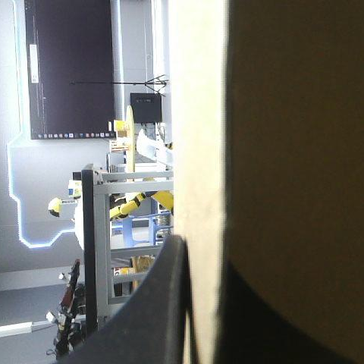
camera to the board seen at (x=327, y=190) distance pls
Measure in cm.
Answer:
8.0 centimeters
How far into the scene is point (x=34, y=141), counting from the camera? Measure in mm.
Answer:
4368 millimeters
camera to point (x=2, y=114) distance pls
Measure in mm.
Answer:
4293 millimeters
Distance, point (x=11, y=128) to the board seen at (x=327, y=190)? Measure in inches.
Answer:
186.1 inches
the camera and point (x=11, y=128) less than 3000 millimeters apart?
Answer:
no
